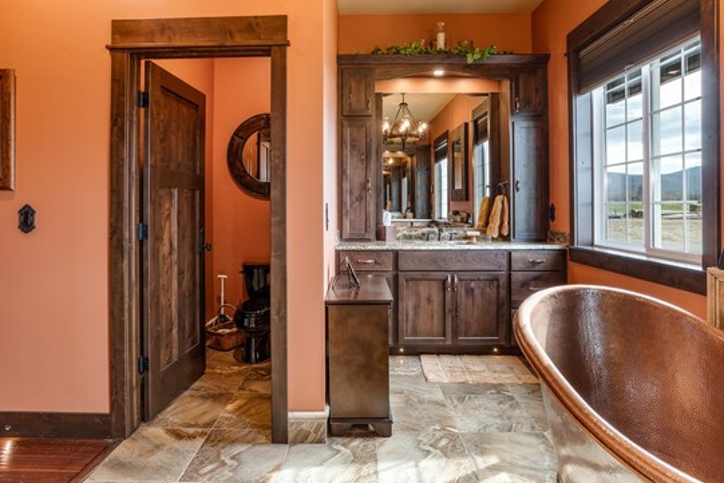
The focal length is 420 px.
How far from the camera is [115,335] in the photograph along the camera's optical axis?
87.6 inches

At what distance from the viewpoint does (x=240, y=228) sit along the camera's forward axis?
160 inches

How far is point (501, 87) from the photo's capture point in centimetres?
384

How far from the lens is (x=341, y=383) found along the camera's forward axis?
2.28 meters

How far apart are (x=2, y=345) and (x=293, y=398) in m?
1.58

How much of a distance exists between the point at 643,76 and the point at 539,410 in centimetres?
216

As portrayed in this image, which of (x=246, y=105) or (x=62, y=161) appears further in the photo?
(x=246, y=105)

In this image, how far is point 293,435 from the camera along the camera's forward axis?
2231 mm

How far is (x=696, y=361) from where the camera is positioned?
64.8 inches

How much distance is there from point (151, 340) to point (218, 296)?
1679mm

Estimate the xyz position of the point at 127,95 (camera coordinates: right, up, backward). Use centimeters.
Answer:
(-124, 77, -218)

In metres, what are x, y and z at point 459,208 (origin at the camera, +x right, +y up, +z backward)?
(0.96, 0.33, -4.20)

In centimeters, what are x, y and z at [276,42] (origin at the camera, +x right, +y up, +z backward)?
(-45, 104, -215)

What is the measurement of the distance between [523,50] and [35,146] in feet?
12.7

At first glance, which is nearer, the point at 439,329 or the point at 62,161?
the point at 62,161

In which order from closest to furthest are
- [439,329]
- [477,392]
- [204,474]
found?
1. [204,474]
2. [477,392]
3. [439,329]

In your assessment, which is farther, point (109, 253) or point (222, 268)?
point (222, 268)

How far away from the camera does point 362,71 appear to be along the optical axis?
12.0 feet

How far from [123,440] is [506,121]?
3.65 m

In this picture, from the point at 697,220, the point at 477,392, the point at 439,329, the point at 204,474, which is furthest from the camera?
the point at 439,329

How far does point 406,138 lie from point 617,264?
7.00ft

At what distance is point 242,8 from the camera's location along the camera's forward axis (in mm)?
2160

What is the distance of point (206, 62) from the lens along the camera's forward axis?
3.79 metres
